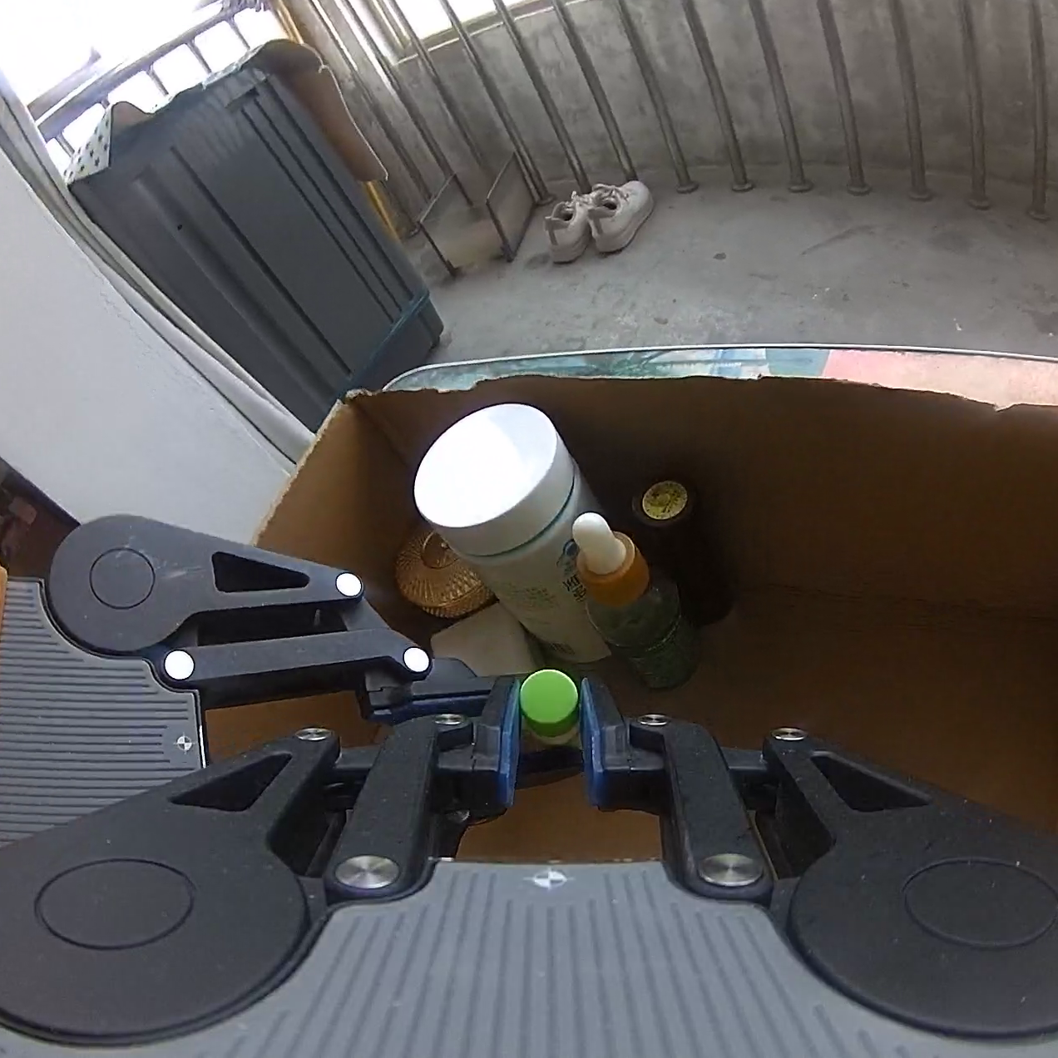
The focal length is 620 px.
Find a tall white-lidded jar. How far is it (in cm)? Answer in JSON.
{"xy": [501, 489], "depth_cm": 17.9}
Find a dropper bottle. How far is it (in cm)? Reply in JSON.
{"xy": [630, 601], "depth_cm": 18.6}
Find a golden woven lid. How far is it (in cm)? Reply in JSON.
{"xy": [437, 579], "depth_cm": 25.3}
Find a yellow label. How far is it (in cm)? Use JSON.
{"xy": [663, 500], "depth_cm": 19.0}
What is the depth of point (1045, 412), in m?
0.118
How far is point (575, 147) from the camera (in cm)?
134.6
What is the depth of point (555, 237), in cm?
125.5
